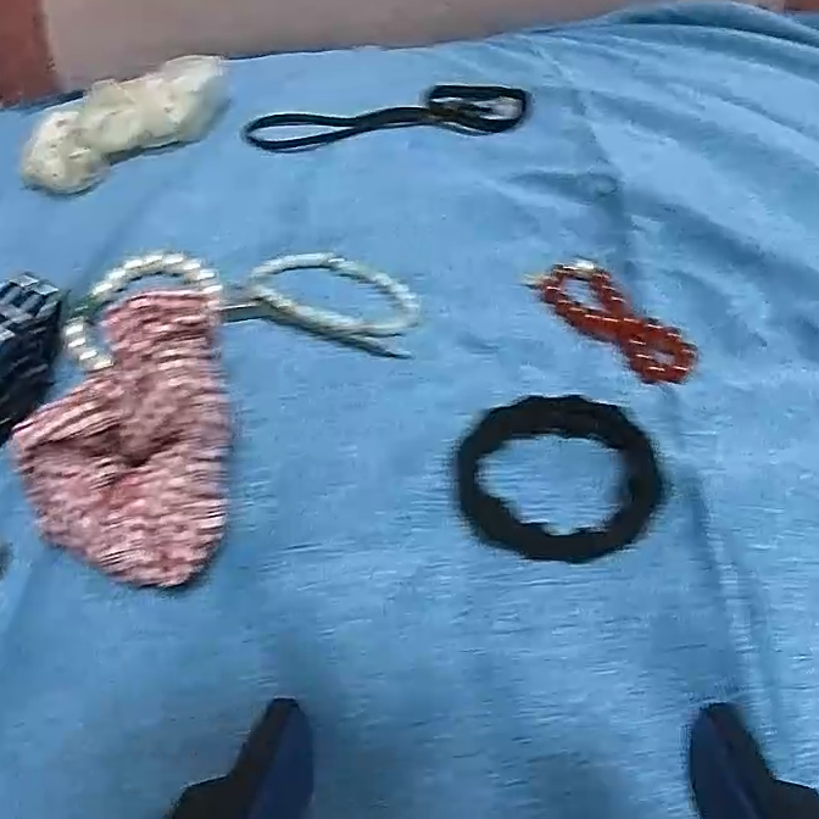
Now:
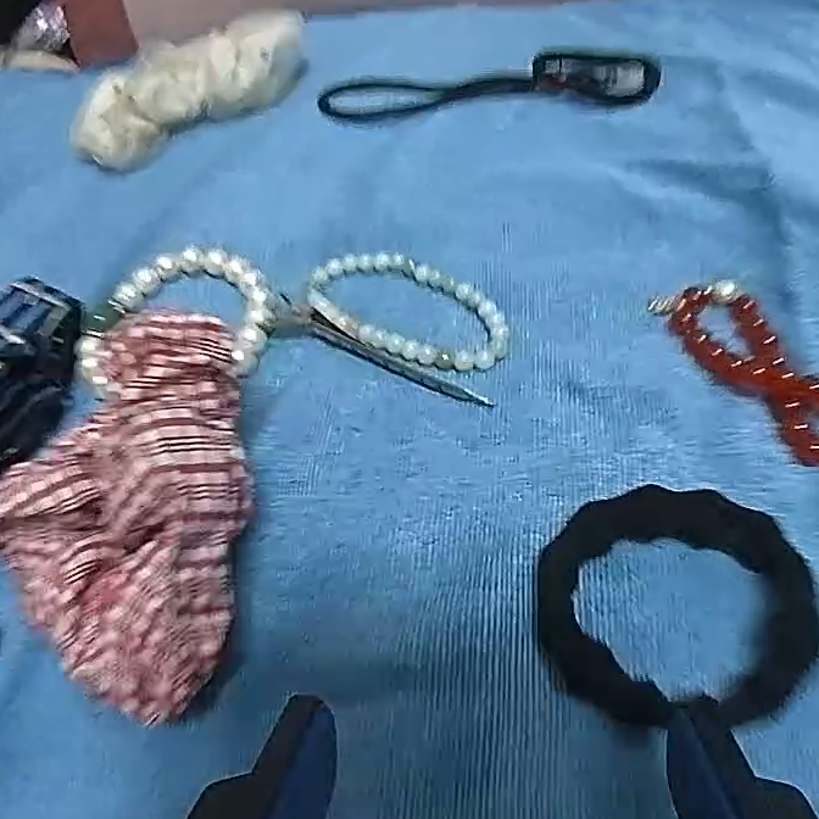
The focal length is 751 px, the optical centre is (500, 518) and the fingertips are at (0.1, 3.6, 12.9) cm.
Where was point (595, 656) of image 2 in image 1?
[501, 513]
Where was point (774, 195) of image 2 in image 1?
[622, 194]
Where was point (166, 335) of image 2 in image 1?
[161, 305]
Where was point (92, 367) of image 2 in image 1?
[80, 345]
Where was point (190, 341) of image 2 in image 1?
[183, 308]
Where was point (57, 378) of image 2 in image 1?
[41, 360]
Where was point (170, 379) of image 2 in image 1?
[170, 334]
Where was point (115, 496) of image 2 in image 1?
[138, 414]
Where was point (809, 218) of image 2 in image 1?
[651, 210]
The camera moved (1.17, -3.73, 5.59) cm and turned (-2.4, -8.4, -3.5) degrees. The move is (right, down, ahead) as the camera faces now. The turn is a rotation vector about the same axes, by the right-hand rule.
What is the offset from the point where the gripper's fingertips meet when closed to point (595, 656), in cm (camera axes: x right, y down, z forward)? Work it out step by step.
Match in image 1: (501, 513)
Lens distortion: small
With the camera's turn undone = (501, 513) rotated by (2.4, 8.4, 3.5) degrees = (613, 485)
Parallax in y = 485 - 656 = -171 px
Pixels from centre = 485 - 518 = -33 px
Depth = (focal length × move down - pixels from centre × move ahead) / parallax = (751 × (-3.73) - (-33) × 5.59) / (-171) = (-2801.23 - (-184.47)) / (-171) = -2616.76 / (-171) = 15.3 cm
Right of the camera = (x - centre x) × depth / focal length = (595 - 500) × 15.3 / 751 = 1.9 cm
Down from the camera = (y - centre y) × depth / focal length = (656 - 518) × 15.3 / 751 = 2.8 cm
From the fingertips = (right, down, depth) - fingertips = (1.9, 2.8, 15.3) - (0.1, 3.6, 12.9) = (1.8, -0.8, 2.4) cm
Is that point where the fingertips would close? no
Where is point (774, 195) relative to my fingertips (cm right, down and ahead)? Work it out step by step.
Match in image 1: (622, 194)
Lens distortion: too large to triangulate
Depth ≈ 21.8 cm
Right of the camera ≈ 9.0 cm
Down from the camera ≈ -10.6 cm
From the fingertips = (right, down, depth) - fingertips = (9.0, -10.6, 21.8) - (0.1, 3.6, 12.9) = (8.9, -14.2, 8.9) cm
Is that point where the fingertips would close? no
